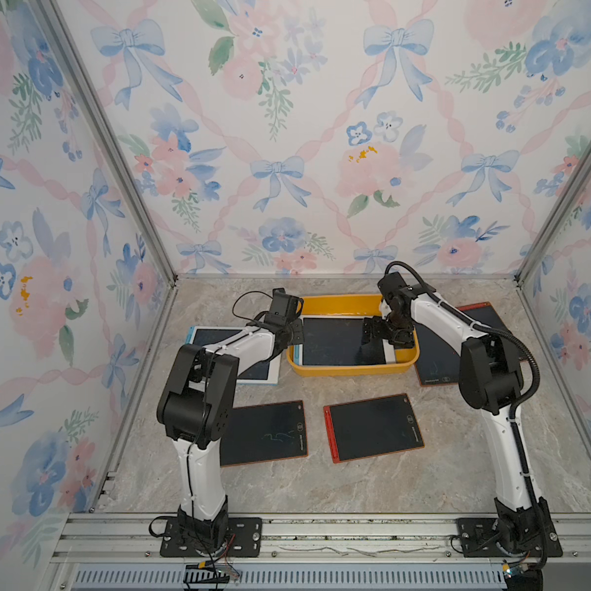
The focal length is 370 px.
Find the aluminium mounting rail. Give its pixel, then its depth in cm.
(289, 540), 76.8 cm
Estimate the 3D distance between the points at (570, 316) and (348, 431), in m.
0.703
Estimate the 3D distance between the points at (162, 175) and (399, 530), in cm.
103.7
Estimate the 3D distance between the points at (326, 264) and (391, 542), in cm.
80.6
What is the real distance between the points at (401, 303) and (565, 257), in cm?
60.5
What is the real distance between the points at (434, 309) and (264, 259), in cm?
65.9
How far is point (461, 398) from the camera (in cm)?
67.4
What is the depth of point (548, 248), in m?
1.129
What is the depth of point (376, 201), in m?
1.054
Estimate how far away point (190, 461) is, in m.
0.567
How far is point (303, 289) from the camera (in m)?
1.196
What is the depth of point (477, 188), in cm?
102.2
